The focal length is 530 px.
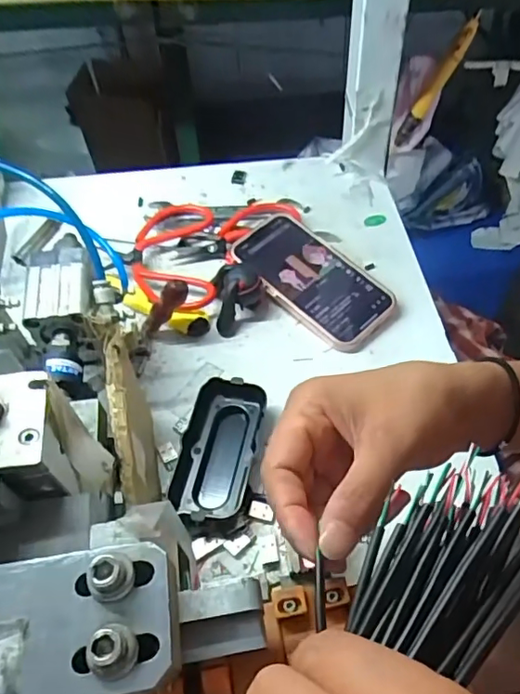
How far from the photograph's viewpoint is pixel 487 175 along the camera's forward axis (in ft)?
3.395

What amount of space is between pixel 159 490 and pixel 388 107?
0.425 m

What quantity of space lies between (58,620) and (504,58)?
3.016 ft

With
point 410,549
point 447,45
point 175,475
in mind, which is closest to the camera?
point 410,549

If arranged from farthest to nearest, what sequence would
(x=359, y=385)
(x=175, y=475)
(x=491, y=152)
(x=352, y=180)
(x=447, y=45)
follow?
(x=491, y=152) → (x=447, y=45) → (x=352, y=180) → (x=175, y=475) → (x=359, y=385)

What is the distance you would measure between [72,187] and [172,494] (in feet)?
1.193

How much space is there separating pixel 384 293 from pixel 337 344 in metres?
0.068

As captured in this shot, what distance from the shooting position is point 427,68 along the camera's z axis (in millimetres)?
788

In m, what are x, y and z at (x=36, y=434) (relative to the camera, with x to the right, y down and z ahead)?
(-0.083, 0.035, 0.210)

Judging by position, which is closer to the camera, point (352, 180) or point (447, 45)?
point (352, 180)

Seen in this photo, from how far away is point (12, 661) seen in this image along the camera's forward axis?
0.141 metres

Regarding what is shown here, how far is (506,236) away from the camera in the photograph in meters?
1.015

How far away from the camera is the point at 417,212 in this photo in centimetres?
97.8

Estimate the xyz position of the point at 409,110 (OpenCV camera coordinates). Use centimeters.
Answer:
(23.0, -35.2, 83.5)

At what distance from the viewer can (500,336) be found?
601 millimetres

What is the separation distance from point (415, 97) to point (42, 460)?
2.645 feet

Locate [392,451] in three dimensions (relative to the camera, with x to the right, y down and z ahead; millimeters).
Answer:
(56, 44, 217)

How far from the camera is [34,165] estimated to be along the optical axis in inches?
76.51

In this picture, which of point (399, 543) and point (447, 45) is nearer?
point (399, 543)

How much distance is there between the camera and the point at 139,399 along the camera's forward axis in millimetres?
436

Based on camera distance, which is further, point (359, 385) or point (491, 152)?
point (491, 152)

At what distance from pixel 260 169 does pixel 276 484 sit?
464mm

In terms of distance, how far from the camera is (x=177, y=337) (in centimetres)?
47.5
